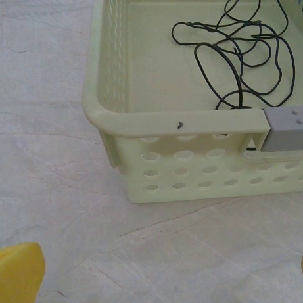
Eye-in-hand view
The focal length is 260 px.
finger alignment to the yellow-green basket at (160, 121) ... Left 0.2 inches, up 1.8 inches
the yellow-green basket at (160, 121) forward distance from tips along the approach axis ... 0.7 inches
